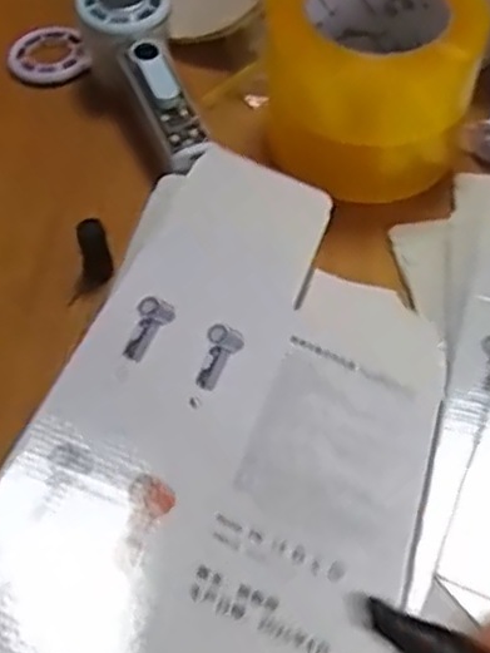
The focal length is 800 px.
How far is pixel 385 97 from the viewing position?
0.407 metres

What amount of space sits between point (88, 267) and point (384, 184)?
0.171m

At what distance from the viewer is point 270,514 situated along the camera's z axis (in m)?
0.279

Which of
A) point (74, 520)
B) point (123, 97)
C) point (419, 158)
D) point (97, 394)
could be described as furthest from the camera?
point (123, 97)

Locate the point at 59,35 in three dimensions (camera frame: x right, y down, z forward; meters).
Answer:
(-0.128, -0.199, 0.531)

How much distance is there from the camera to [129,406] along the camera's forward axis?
29.2 centimetres

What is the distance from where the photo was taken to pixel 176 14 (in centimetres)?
51.4

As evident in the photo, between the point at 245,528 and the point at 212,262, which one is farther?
the point at 212,262

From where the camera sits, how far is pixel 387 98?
1.338 ft

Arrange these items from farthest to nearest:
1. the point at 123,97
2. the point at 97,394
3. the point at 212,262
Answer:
the point at 123,97
the point at 212,262
the point at 97,394

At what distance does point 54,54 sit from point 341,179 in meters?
0.225

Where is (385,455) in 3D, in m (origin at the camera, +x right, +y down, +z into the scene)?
(0.052, 0.047, 0.301)

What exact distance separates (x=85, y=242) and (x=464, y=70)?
0.217 m

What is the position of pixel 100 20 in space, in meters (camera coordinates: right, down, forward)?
(-0.085, -0.180, 0.456)

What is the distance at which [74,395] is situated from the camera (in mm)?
288

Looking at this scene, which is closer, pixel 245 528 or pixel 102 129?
pixel 245 528

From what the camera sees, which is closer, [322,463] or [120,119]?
[322,463]

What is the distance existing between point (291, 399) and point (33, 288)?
173mm

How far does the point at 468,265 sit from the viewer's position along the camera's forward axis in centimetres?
39.7

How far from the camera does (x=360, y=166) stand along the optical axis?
1.441ft

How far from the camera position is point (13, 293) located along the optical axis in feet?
1.353

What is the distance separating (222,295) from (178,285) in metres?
0.018
